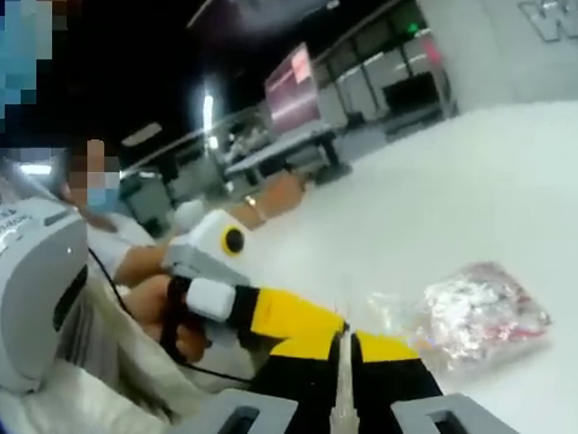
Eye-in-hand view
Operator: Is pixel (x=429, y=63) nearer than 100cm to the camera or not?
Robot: No.
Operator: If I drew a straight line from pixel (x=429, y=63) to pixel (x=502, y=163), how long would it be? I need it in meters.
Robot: Roughly 2.83m.
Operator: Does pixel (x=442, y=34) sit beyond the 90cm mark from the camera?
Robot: Yes.
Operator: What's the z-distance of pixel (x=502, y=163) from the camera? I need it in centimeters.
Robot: Roughly 29cm.
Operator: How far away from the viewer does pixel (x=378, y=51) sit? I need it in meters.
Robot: Roughly 3.11m.
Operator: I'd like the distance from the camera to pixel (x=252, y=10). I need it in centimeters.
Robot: Roughly 59cm.
